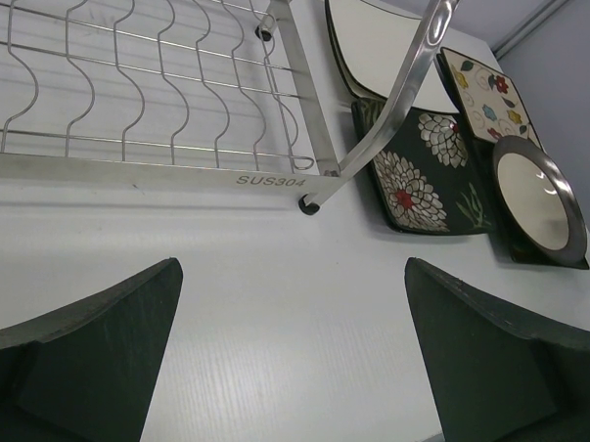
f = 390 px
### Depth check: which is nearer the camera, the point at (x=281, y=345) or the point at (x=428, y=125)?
The point at (x=281, y=345)

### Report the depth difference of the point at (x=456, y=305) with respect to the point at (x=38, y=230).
-18.6 cm

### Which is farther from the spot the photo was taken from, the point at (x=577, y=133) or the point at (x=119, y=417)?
The point at (x=577, y=133)

